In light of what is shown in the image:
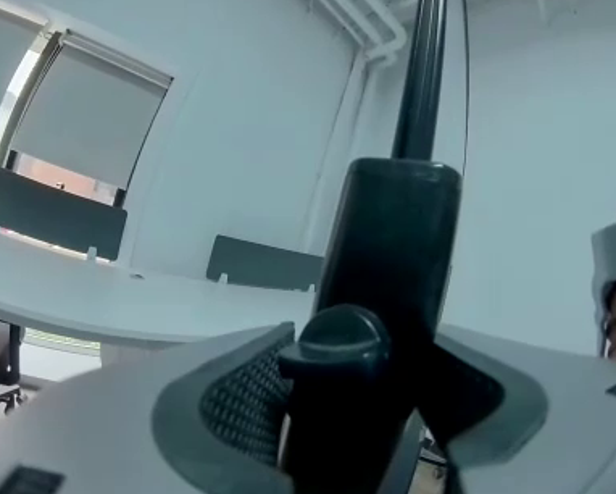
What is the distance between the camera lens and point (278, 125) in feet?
4.563

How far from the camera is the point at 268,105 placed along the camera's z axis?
4.361 feet

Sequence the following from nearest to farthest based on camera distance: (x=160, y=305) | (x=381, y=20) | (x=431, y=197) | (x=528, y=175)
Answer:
(x=431, y=197) < (x=160, y=305) < (x=528, y=175) < (x=381, y=20)

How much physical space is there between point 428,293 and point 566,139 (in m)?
1.565

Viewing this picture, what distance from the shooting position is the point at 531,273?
0.917 m

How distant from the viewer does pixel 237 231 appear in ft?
4.571

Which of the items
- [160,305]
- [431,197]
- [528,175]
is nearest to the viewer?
[431,197]

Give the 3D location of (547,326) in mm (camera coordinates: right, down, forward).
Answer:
(1095, 439, 826)

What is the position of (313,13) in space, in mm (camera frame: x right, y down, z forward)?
(-23, -1681, 1294)

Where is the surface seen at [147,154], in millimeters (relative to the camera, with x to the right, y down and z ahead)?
(-809, -424, 1067)

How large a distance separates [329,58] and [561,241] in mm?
1886

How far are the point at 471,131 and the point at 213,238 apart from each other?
5.560 ft

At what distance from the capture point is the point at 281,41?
49.12 inches

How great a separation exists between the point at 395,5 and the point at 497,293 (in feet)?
6.780

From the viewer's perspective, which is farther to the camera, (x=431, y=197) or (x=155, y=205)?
(x=155, y=205)

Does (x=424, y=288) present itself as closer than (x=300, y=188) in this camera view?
Yes

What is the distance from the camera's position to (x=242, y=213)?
1.393 m

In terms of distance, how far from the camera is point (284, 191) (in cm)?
151.0

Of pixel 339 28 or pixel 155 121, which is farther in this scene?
pixel 339 28

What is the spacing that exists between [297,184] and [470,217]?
42.81 inches

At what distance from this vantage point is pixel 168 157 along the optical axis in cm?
112.0

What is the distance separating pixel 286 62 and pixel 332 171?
2.670ft

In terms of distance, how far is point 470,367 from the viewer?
0.232ft
